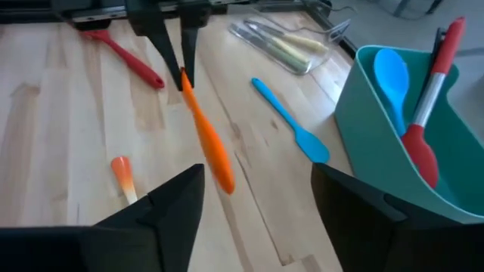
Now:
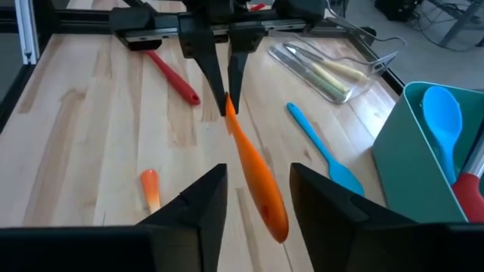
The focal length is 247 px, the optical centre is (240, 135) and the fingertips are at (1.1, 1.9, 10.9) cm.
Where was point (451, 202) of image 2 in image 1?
[400, 150]
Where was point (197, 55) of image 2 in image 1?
[149, 33]
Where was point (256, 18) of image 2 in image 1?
out of view
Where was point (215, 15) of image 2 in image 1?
out of view
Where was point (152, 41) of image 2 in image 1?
[100, 20]
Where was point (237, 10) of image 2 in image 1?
out of view
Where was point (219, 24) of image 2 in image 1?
[167, 1]
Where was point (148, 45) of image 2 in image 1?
[97, 25]
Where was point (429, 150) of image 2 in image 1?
[381, 109]
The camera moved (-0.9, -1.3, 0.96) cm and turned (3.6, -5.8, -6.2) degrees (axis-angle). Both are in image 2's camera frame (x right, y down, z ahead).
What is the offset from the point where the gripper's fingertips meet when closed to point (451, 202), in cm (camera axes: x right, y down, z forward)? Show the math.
Match in image 1: (400, 150)
Lens distortion: small, but the parallax is too slight for a reliable depth
Estimated depth ~ 23.7 cm
Right of the camera ~ 20.6 cm
Down from the camera ~ 6.5 cm
From the fingertips = (right, down, depth) - fingertips = (20.6, 6.5, 23.7) - (1.1, 1.9, 10.9) = (19.5, 4.6, 12.8) cm
If I closed now, would that point be between the fingertips? no
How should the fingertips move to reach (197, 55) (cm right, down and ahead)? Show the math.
Match in image 1: (149, 33)
Lens distortion: small
Without the rotation = (149, 33) rotated by (-3.6, 5.8, 6.2) degrees = (188, 46)
Shift in x = 188 - 197 = -9 px, too small to triangulate
Estimated depth ~ 21.6 cm
Right of the camera = (x - centre x) * depth / focal length = (197 - 240) * 21.6 / 247 = -3.8 cm
Down from the camera = (y - centre y) * depth / focal length = (55 - 135) * 21.6 / 247 = -7.0 cm
From the fingertips = (right, down, depth) - fingertips = (-3.8, -7.0, 21.6) - (1.1, 1.9, 10.9) = (-4.9, -8.9, 10.7) cm
If I closed now, would that point be between the fingertips? no
